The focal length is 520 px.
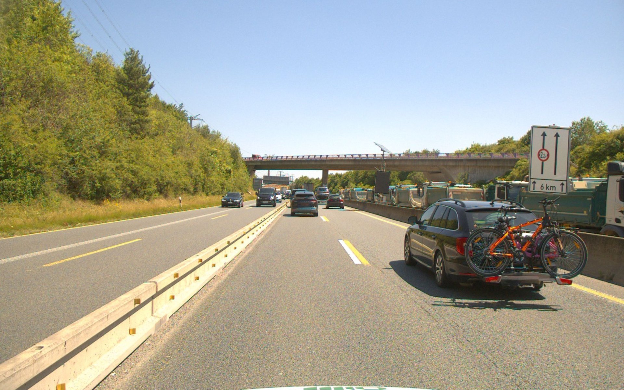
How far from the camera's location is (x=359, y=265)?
11.3 metres

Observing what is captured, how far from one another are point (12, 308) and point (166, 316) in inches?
90.4

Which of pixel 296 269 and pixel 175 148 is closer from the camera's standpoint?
pixel 296 269

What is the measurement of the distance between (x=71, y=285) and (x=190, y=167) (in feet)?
170

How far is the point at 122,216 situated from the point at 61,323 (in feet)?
76.0

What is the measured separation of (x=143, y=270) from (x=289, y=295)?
11.7 feet

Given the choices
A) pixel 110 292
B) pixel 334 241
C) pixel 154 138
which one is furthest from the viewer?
pixel 154 138

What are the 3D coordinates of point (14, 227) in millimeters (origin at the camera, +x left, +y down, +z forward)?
(10102, 1134, 17517)

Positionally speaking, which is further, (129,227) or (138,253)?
(129,227)

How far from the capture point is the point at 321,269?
10.6 metres

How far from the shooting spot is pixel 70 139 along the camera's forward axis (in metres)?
30.2

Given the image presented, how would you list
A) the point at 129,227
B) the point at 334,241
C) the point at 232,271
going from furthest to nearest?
the point at 129,227
the point at 334,241
the point at 232,271

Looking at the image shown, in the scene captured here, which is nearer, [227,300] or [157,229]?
[227,300]

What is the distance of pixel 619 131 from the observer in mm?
66031

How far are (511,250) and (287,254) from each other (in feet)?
21.1

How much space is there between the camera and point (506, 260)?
745 cm

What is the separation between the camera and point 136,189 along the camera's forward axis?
40828 millimetres

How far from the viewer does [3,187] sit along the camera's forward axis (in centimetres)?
2225

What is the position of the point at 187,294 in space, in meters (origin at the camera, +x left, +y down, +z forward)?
(1.78, 1.34, 7.18)

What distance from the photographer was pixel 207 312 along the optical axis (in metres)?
6.77

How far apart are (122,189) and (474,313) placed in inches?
1346

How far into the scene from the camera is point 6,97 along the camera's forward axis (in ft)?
91.8

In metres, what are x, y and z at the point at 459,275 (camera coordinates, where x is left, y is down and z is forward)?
(-2.21, 1.24, 8.11)
